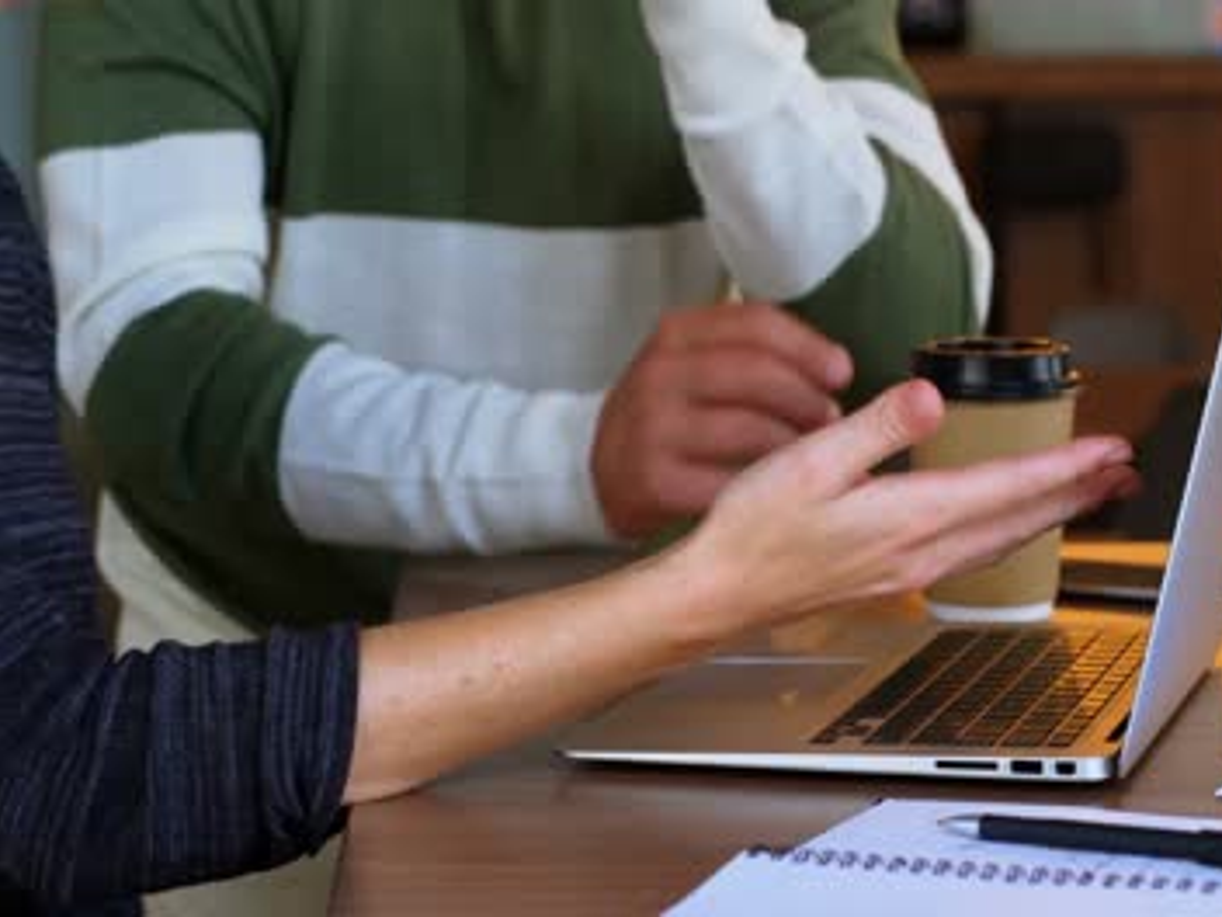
camera depth of the black coffee cup lid: 7 ft.
the black pen camera distance: 6 ft.
larger of pair the takeaway coffee cup at <998, 428> and the black coffee cup lid: The takeaway coffee cup.
